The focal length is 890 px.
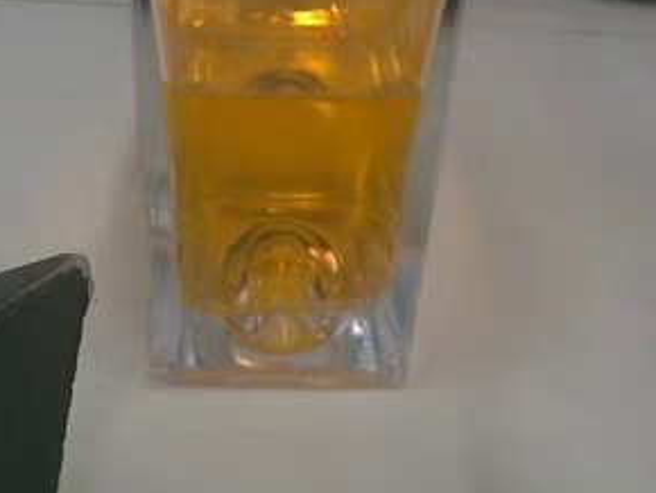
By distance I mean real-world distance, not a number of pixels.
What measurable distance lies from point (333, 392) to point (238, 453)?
2.4cm

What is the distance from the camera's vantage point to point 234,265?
6.96 inches

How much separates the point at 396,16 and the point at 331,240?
0.046 metres

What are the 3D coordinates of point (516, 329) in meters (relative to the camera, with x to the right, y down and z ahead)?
(0.041, 0.018, 0.196)

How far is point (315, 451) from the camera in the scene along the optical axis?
0.165 metres

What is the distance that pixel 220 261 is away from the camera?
0.579 ft

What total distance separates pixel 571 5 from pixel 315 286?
240 mm

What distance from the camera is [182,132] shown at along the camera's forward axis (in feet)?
0.528

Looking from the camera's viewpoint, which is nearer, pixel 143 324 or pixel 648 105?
pixel 143 324

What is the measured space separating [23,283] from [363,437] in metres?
0.095

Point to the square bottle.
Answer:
(283, 78)

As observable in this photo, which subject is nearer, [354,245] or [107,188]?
[354,245]

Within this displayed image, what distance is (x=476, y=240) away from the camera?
22.2cm

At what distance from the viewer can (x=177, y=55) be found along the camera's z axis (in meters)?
0.152

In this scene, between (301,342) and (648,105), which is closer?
(301,342)

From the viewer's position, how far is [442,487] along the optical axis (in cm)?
16.1

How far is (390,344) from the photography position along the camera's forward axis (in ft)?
0.608

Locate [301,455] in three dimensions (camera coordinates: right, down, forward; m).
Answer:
(-0.005, 0.038, 0.164)
